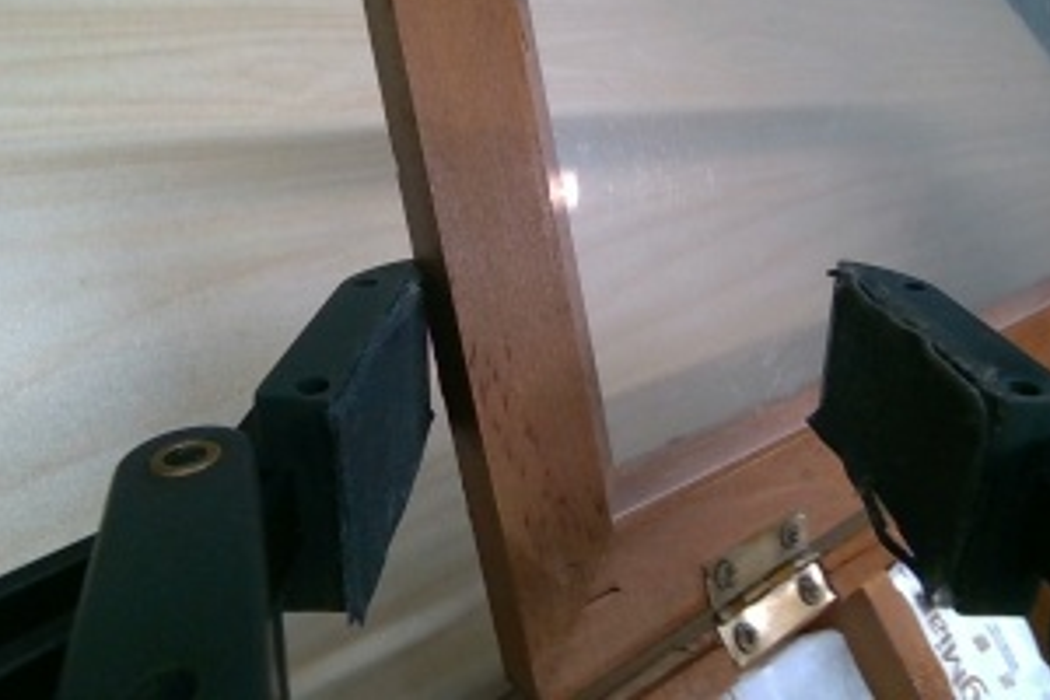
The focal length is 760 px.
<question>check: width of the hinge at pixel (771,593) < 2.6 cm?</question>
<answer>yep</answer>
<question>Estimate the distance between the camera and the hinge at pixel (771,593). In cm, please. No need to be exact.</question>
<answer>12 cm</answer>
